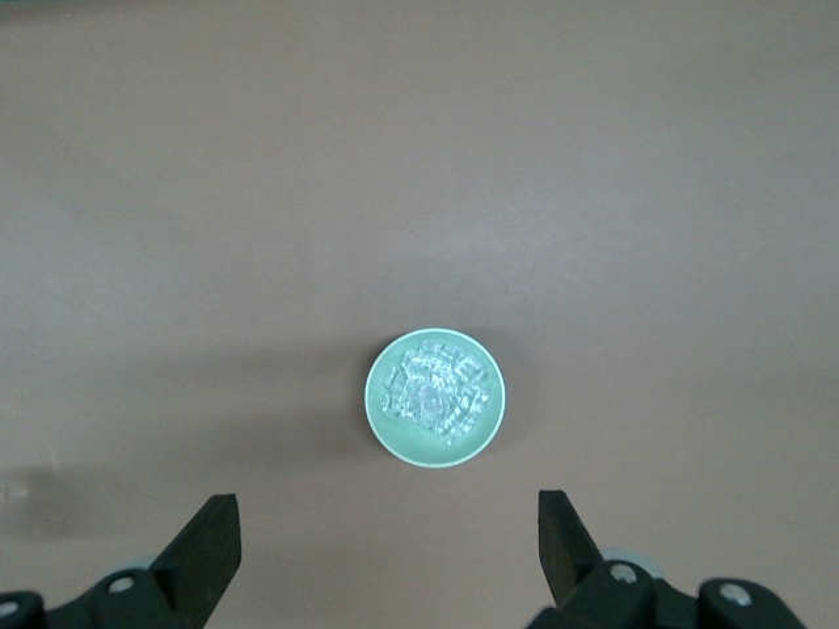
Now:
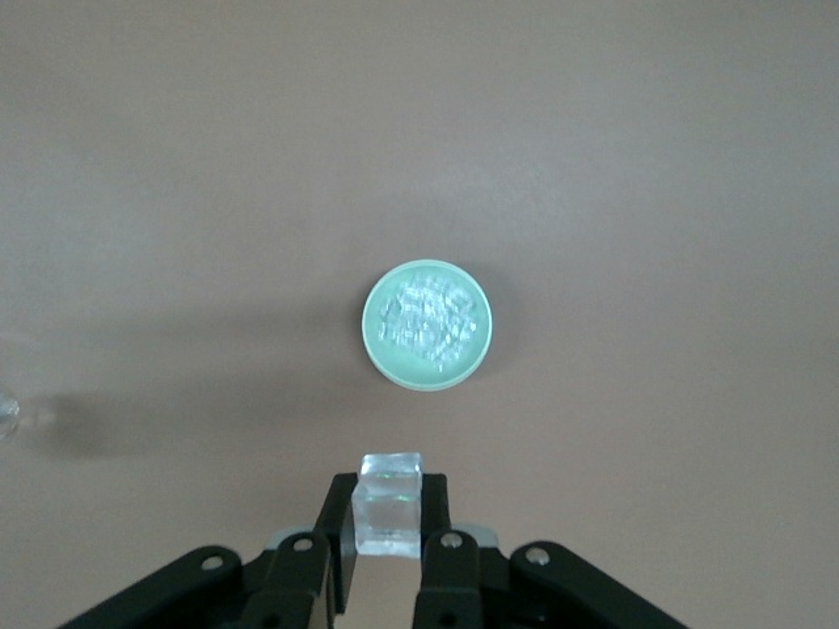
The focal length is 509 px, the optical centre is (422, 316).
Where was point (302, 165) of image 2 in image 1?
[304, 227]
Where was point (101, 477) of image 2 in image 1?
[76, 561]
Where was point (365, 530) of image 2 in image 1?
moved
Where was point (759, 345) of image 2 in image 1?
[795, 418]
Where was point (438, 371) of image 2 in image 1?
[447, 446]
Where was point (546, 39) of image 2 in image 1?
[557, 101]
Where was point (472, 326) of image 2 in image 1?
[483, 398]
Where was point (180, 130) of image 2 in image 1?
[179, 191]
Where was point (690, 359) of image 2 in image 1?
[720, 433]
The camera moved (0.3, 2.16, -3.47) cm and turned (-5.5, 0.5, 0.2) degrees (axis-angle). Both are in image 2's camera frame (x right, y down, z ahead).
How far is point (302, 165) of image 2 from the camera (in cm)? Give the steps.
Same point in image 1: (304, 227)
Lens distortion: small
With the camera's turn undone = (304, 227) rotated by (5.5, -0.5, -0.2) degrees = (296, 176)
Shift in y = 176 - 165 = 11 px
Pixels from centre = 176 - 316 = -140 px
Depth = (focal length · move down - pixels from centre · move ahead) / shift = (509 · 2.16 - (-140) · (-3.47)) / 11 = (1099.44 - 485.8) / 11 = 613.64 / 11 = 55.8 cm
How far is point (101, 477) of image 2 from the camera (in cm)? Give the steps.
Same point in image 1: (76, 561)
Lens distortion: small
With the camera's turn undone = (76, 561) rotated by (5.5, -0.5, -0.2) degrees = (84, 506)
Shift in y = 506 - 477 = 29 px
Pixels from centre = 506 - 316 = 190 px
Depth = (focal length · move down - pixels from centre · move ahead) / shift = (509 · 2.16 - 190 · (-3.47)) / 29 = (1099.44 - (-659.3)) / 29 = 1758.74 / 29 = 60.6 cm
